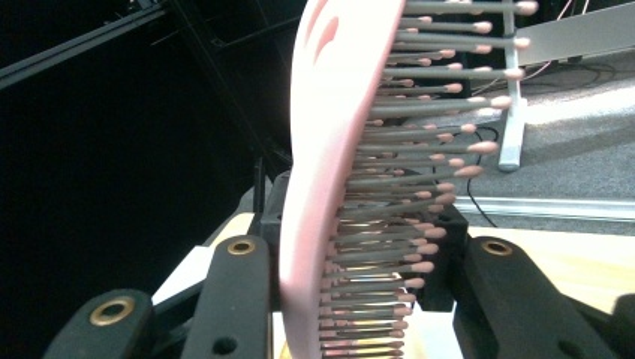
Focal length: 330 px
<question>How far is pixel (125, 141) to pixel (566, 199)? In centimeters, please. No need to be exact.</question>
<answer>145 centimeters.</answer>
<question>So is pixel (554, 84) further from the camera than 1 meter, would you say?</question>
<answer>Yes.</answer>
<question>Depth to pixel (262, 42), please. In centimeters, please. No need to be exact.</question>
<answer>120 centimeters.</answer>
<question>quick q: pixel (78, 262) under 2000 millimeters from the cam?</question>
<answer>Yes.</answer>
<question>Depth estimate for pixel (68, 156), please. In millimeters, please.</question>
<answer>907 millimeters.</answer>
